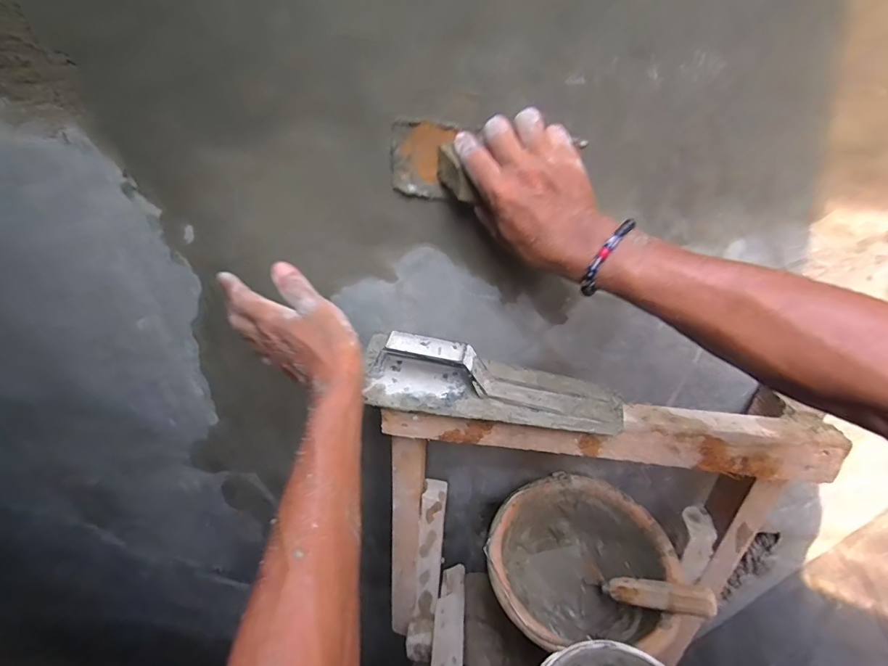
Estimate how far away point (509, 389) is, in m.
0.458
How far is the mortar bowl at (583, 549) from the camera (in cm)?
66.3
